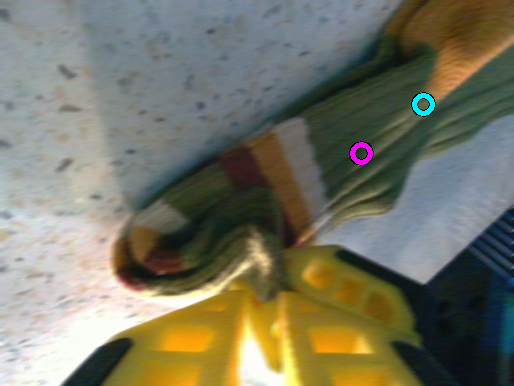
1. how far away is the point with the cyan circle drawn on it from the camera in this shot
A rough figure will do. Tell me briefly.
Approximately 5 inches.
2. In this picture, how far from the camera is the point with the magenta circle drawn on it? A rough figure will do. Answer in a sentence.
The camera is 5 inches from the point with the magenta circle drawn on it.
